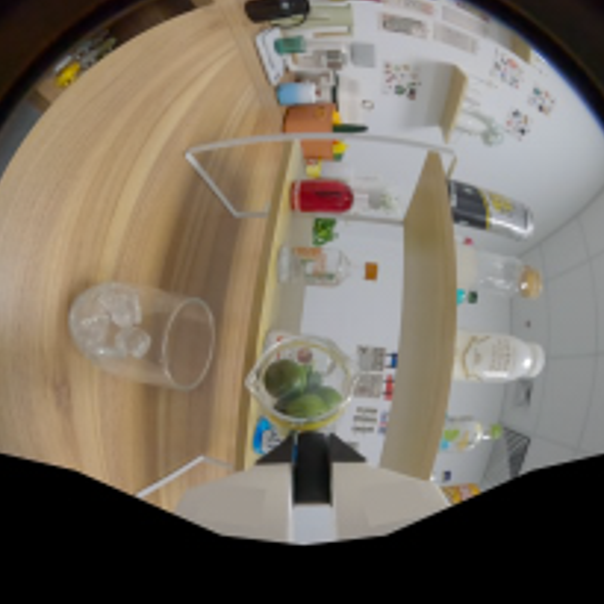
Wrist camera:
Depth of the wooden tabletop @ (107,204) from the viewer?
18.5 centimetres
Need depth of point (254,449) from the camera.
21.4 centimetres
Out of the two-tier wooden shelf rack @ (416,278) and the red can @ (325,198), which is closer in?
the red can
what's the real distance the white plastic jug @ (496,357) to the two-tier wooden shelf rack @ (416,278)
15.1 centimetres
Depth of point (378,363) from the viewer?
192.6 centimetres
